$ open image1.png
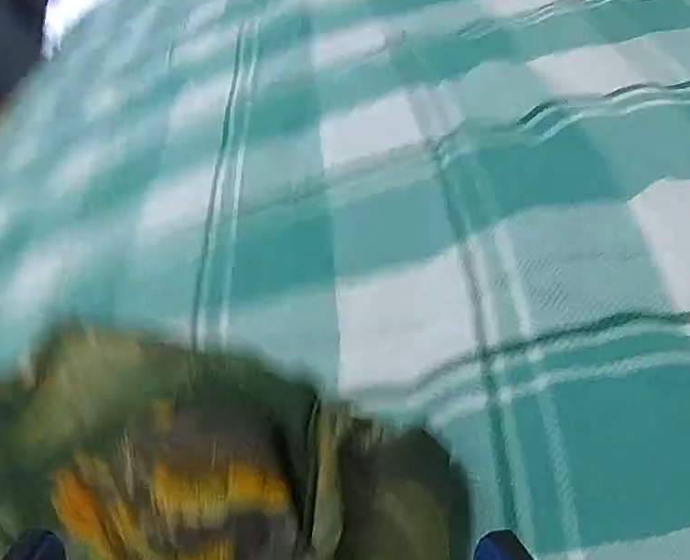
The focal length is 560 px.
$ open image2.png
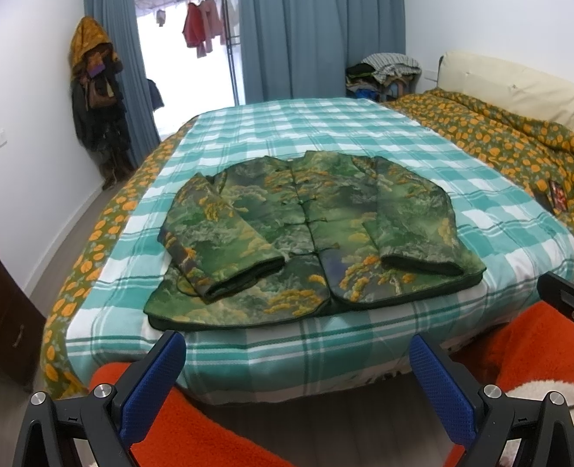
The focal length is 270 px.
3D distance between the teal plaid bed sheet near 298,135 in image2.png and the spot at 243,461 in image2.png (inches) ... 43.7
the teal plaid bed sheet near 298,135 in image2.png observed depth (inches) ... 43.1
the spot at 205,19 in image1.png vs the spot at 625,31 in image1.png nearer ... spot at 625,31 in image1.png
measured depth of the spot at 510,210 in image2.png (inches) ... 22.3
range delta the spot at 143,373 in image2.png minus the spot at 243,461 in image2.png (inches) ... -4.9
